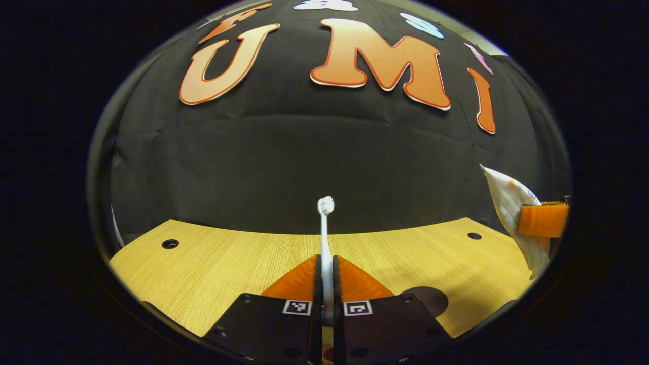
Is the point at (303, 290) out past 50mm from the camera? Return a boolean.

true

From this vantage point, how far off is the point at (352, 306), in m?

Somewhere near 0.053m.

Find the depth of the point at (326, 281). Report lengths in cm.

It's 8.5cm away.

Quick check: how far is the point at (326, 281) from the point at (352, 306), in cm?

My estimate is 3.4cm.

